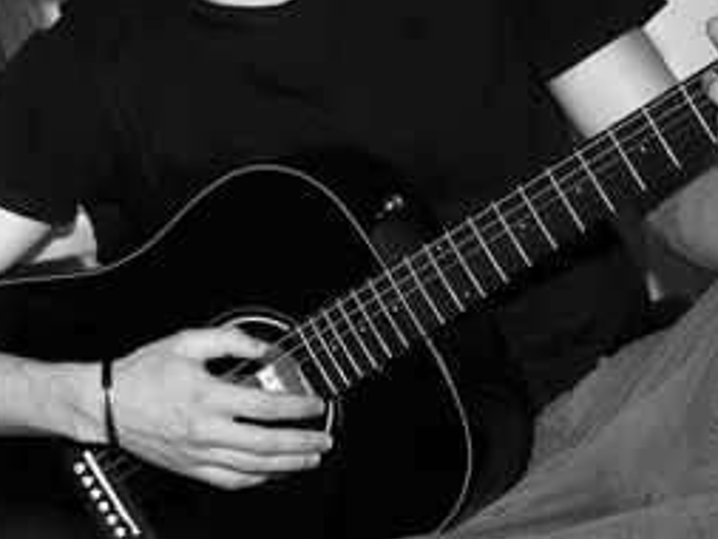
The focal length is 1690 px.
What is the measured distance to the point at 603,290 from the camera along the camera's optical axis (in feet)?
6.25

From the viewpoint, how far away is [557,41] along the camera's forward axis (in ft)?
5.85

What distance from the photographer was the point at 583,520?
5.68ft

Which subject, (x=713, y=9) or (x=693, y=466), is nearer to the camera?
(x=693, y=466)

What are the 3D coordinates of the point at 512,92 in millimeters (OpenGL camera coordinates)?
(162, 189, -1810)

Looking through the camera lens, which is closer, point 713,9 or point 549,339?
point 549,339

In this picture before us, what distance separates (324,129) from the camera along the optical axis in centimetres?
178

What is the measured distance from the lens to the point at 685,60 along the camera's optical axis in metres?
2.72

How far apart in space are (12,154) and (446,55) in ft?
1.56

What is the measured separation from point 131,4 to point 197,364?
44 cm

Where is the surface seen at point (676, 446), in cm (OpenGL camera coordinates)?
(32, -18, -179)

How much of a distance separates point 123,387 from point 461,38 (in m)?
0.51

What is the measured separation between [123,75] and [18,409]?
0.38 m

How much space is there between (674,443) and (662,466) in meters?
0.03

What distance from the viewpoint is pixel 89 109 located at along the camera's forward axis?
1807mm

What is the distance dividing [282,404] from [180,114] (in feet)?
1.15

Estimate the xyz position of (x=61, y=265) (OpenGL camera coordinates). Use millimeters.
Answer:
(-344, 4, -1934)

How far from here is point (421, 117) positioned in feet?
5.86

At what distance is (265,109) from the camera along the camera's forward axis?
70.3 inches

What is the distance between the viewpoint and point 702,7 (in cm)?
270
